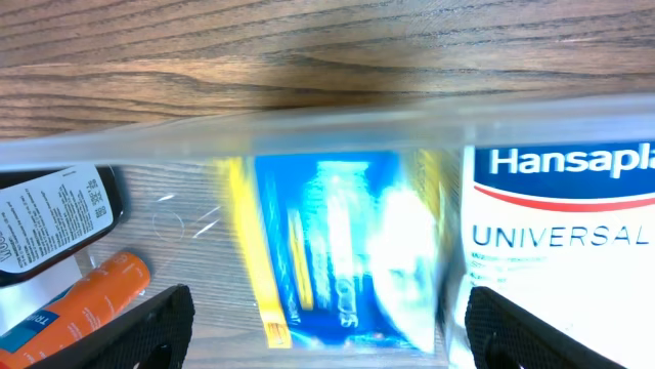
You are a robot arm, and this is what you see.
In this photo, of the spot at pixel (250,100) and the spot at pixel (207,235), the more distant one is the spot at pixel (207,235).
In this photo, of the spot at pixel (116,269) and the spot at pixel (161,41), the more distant one is the spot at pixel (116,269).
From the look of it, the spot at pixel (92,65) is 6.6 inches from the camera.
In camera coordinates, the spot at pixel (108,68) has a depth of 6.5 inches.
The camera sees the spot at pixel (227,195) at a depth of 7.0 inches.
A straight line from the spot at pixel (116,269) to the spot at pixel (108,68) would be 4.3 inches long.
In the real scene, the spot at pixel (227,195) and the spot at pixel (250,100) are separated by 2.1 inches, point to point.
